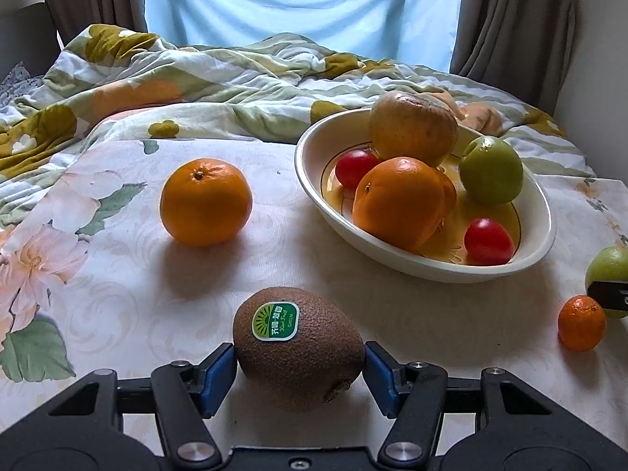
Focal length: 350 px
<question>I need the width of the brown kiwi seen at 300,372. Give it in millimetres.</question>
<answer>The breadth of the brown kiwi seen at 300,372 is about 53 mm.</answer>
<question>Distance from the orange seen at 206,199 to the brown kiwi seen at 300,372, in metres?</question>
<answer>The distance of the brown kiwi seen at 300,372 from the orange seen at 206,199 is about 0.117 m.</answer>
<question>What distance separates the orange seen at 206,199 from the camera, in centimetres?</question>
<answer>The camera is separated from the orange seen at 206,199 by 19.3 cm.</answer>
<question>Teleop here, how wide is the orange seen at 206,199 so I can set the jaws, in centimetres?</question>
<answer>The true width of the orange seen at 206,199 is 5.6 cm.</answer>
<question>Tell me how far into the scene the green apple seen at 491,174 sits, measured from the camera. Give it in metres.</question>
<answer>From where the picture was taken, the green apple seen at 491,174 is about 0.225 m away.</answer>
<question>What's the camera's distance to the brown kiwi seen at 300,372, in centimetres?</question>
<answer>Seen from the camera, the brown kiwi seen at 300,372 lies at a depth of 12.4 cm.</answer>
